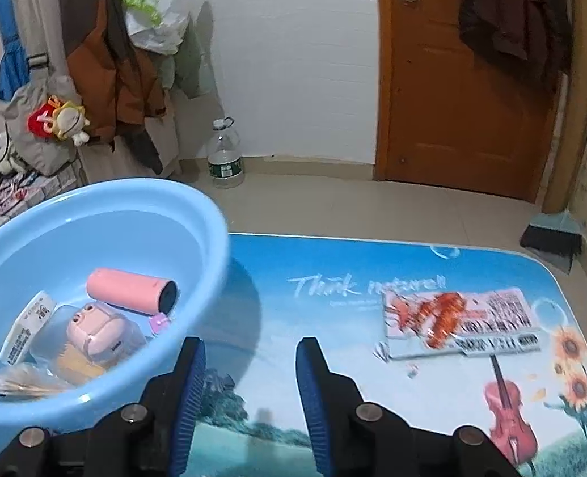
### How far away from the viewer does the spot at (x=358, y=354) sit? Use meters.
0.262 meters

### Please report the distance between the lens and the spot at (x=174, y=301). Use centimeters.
29.5 centimeters

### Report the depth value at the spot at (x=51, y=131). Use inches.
30.9 inches

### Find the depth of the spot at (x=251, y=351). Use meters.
0.264 meters

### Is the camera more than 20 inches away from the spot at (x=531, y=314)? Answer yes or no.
no

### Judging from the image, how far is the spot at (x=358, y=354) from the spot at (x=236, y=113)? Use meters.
1.529 meters

